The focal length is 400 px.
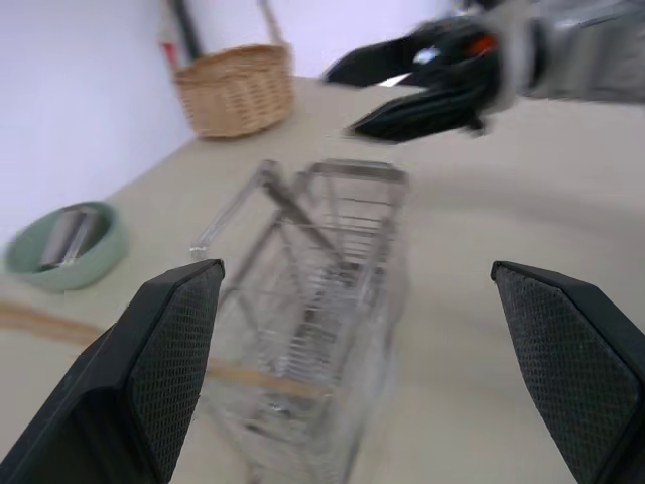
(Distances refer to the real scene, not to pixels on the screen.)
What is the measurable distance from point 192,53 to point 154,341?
0.954m

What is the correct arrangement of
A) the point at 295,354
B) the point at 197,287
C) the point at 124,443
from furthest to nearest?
the point at 295,354
the point at 197,287
the point at 124,443

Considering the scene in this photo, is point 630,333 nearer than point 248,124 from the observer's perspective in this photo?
Yes

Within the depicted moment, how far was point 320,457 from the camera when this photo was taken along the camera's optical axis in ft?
0.771

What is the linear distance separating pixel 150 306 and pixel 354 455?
256 mm

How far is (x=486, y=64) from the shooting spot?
0.234 metres

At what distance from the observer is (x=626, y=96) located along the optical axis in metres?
0.247

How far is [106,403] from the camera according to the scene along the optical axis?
5.7 centimetres

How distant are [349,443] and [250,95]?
1.735ft

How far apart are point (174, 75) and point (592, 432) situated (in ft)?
2.338

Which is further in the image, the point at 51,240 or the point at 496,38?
the point at 51,240

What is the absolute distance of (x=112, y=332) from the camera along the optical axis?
0.215 feet

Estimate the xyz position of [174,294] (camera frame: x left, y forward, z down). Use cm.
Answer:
(2.7, 7.4, 0.9)

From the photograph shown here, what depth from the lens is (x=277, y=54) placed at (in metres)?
0.688

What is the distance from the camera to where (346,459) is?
0.278 meters

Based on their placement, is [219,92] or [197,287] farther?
[219,92]

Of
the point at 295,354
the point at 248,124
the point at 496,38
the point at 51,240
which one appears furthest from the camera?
the point at 248,124

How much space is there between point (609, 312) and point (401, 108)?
188mm

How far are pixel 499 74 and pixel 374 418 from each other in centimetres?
25.0

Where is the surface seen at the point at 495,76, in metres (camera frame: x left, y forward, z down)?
(-0.103, 0.237, -0.101)

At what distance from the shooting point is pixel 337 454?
28.0cm

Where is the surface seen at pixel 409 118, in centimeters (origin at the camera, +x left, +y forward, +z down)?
(-5.1, 23.5, -7.5)

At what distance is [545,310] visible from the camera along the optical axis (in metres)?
0.080
